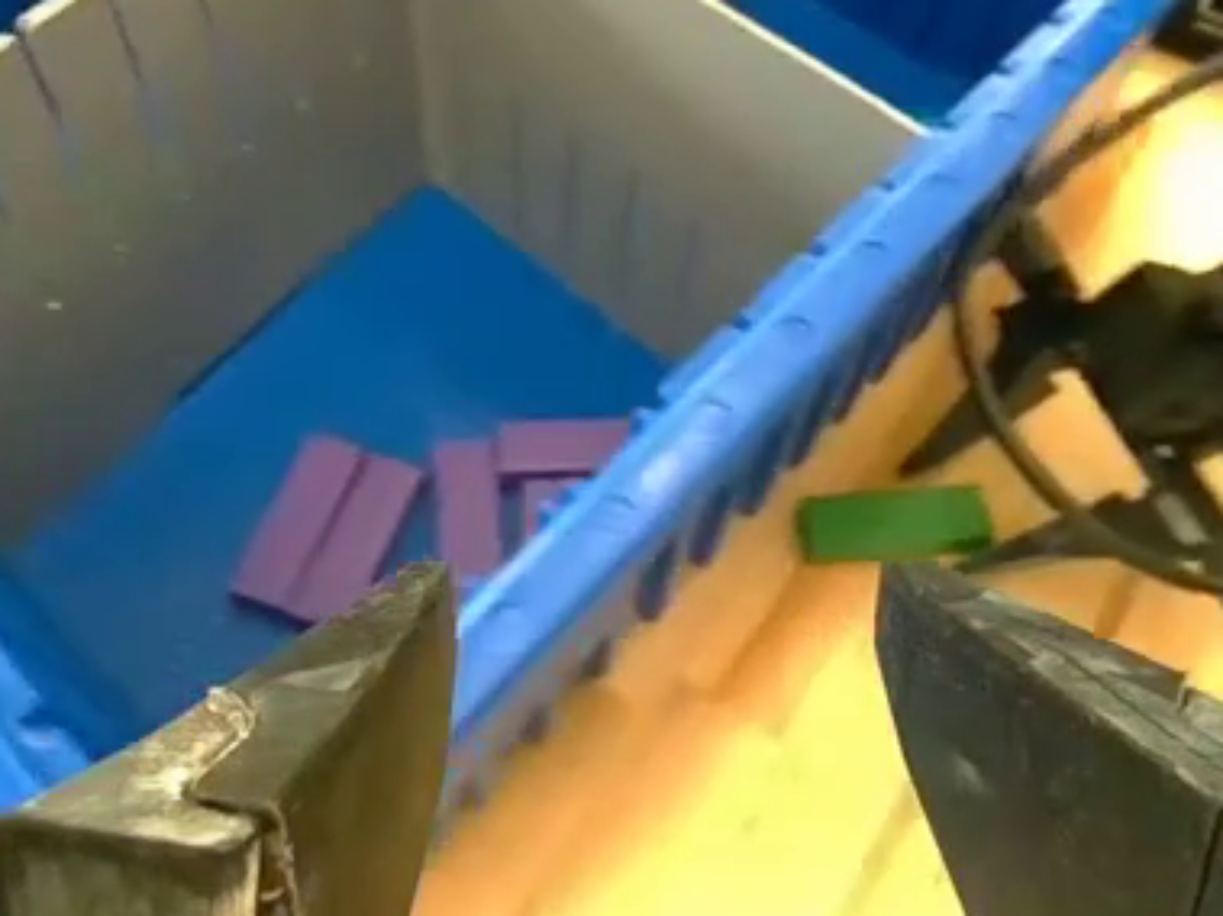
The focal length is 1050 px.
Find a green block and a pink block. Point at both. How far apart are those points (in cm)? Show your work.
Green block: at (924, 520), depth ~ 43.0 cm
Pink block: at (343, 566), depth ~ 41.0 cm
Difference in the image plane ~ 23.5 cm
Depth difference = 43.0 - 41.0 = 2.0 cm
Straight-line distance = sqrt(difference in the image plane**2 + depth difference**2) = sqrt(23.5**2 + 2.0**2) = 23.6 cm
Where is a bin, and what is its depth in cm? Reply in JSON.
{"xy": [430, 159], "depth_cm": 50.5}
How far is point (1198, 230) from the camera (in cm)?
53.0
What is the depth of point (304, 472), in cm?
42.8
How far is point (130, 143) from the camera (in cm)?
34.9
